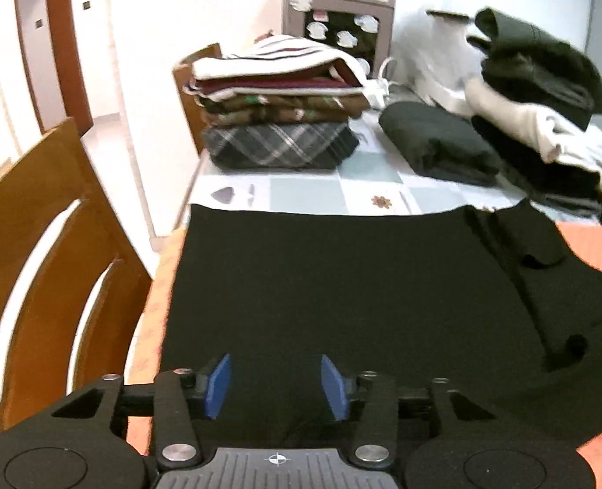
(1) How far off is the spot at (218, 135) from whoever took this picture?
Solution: 407 millimetres
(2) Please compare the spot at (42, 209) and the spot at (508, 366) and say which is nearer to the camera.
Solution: The spot at (508, 366)
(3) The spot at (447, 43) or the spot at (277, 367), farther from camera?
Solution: The spot at (447, 43)
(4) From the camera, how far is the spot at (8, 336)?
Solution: 216 millimetres
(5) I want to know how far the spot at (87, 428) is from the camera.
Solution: 55 millimetres
